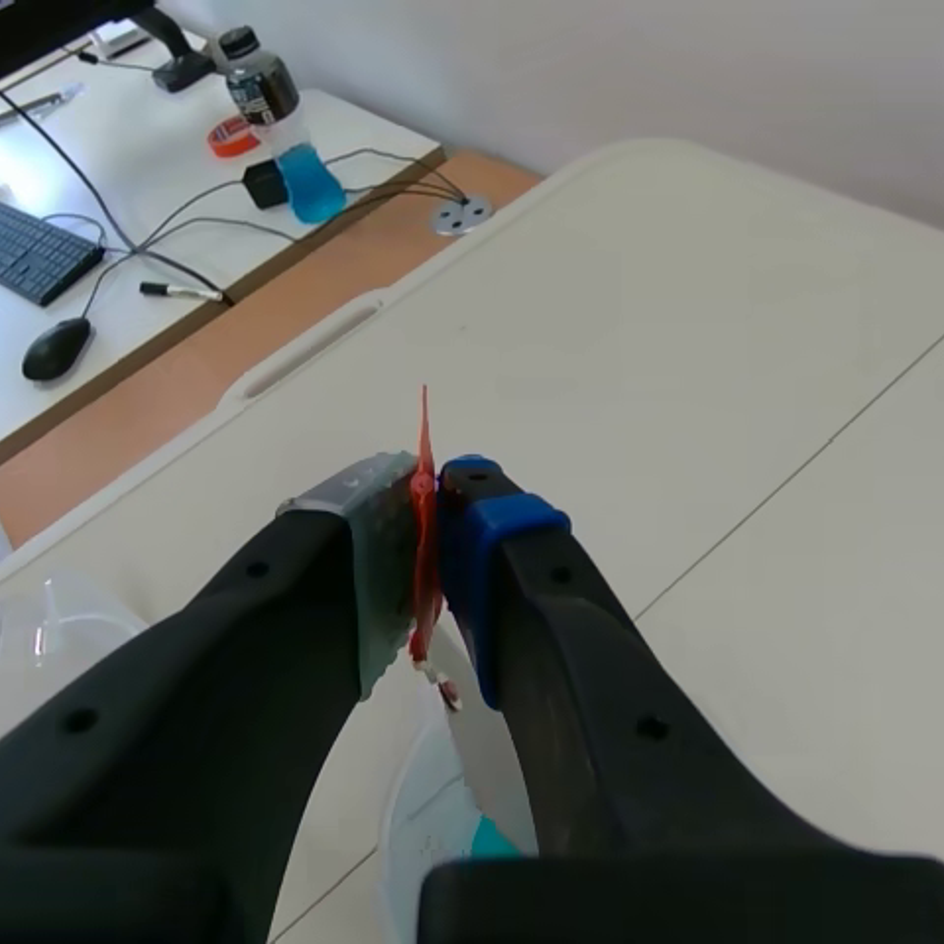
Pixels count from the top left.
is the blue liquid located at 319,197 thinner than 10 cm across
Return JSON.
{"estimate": true}
